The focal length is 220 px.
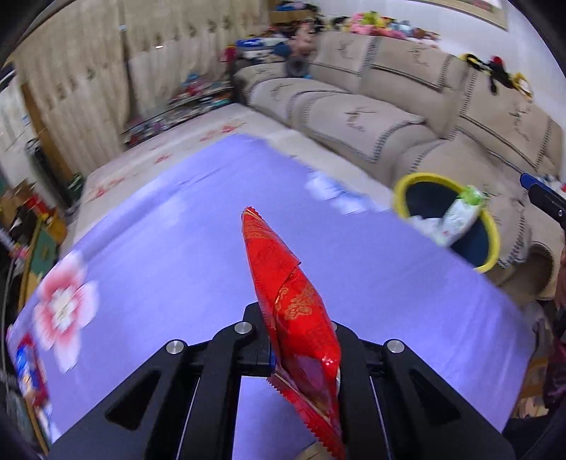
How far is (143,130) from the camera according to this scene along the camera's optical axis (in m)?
1.746

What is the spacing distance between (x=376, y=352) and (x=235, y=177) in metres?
0.268

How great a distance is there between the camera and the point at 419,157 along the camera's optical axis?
76.2 centimetres

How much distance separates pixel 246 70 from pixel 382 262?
2.065 meters

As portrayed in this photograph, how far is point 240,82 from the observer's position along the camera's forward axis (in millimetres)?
1690

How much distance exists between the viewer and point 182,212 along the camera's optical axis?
0.847 ft

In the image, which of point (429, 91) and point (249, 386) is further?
point (429, 91)

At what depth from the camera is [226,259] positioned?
220 mm

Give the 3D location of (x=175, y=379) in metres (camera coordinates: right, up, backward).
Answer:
(-0.032, -0.044, -0.049)

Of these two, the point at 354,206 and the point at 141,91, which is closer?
the point at 354,206

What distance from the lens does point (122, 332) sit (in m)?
0.169

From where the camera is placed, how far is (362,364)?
2.21 inches

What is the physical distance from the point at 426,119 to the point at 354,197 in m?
1.279

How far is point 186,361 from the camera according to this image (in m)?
0.059

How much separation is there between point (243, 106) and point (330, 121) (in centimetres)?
121.5

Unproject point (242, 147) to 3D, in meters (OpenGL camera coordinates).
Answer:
(-0.061, 0.135, -0.320)

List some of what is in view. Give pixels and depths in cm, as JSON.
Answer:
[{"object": "red wrapper", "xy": [290, 304], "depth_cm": 7.1}, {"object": "desk", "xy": [177, 248], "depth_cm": 23.0}, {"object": "sofa", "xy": [389, 117], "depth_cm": 92.5}]

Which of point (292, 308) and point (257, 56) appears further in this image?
point (257, 56)
